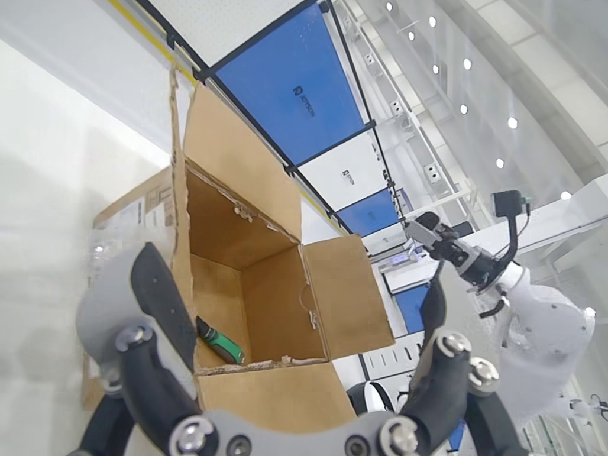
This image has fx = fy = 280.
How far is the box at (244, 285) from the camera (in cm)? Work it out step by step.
Physical size ~ 40.8 cm
Edge pixels: (143, 184), (338, 379)
Size in the image = sqrt((338 - 143)**2 + (379 - 184)**2) = 276 px
Depth = focal length * physical size / size in the image = 280 * 40.8 / 276 = 41.4 cm
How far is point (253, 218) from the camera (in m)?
0.451
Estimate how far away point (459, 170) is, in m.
6.132
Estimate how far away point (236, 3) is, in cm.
178.7
